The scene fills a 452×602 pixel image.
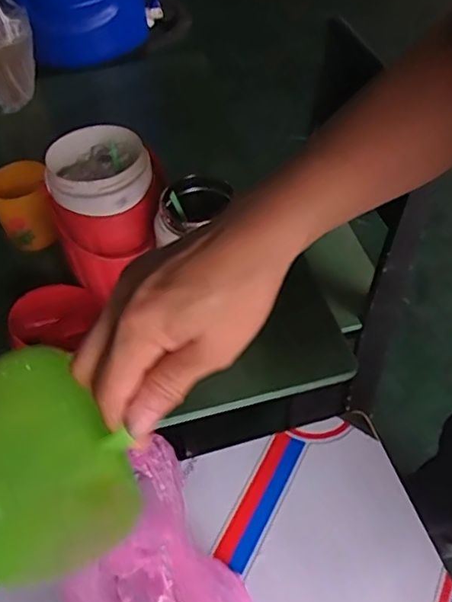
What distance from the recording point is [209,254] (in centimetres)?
25.9

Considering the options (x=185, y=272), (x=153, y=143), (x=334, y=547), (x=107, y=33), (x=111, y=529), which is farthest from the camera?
(x=153, y=143)

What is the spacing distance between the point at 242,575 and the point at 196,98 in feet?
4.809

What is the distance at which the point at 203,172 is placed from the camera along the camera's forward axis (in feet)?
6.211

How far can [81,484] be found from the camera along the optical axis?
0.313 meters

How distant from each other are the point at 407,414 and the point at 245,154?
1.053 metres

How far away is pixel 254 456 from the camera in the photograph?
63.6 cm

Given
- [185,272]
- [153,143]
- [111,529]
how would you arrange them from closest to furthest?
[185,272] → [111,529] → [153,143]

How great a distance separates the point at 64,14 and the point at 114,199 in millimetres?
641

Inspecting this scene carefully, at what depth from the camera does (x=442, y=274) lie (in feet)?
4.469

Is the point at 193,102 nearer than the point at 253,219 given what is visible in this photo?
No

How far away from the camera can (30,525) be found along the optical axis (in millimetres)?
304

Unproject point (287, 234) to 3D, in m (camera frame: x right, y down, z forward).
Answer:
(0.030, -0.033, 0.271)

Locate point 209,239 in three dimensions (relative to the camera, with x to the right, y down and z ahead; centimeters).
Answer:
(-0.8, -3.0, 26.7)

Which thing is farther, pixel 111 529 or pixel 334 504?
pixel 334 504

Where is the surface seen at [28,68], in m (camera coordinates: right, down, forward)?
(-0.357, -0.419, 0.981)

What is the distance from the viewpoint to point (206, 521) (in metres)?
0.592

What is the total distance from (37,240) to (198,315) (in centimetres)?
56.5

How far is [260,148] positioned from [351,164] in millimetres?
1755

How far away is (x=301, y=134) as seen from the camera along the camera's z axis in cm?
208.5

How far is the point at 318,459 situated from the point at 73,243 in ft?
1.158

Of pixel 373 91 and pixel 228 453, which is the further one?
pixel 228 453

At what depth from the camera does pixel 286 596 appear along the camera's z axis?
21.93 inches
